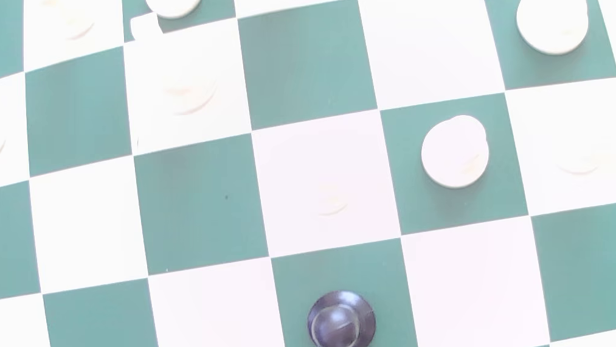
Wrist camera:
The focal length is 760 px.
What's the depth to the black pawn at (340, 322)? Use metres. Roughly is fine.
Depth: 0.20 m.
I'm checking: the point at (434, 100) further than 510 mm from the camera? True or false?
false
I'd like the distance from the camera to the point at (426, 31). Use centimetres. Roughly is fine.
Approximately 22 cm.
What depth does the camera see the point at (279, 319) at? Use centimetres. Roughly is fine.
About 21 cm from the camera.
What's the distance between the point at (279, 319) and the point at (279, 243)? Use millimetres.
About 21 mm, straight-line.
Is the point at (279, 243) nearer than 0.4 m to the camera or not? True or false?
true
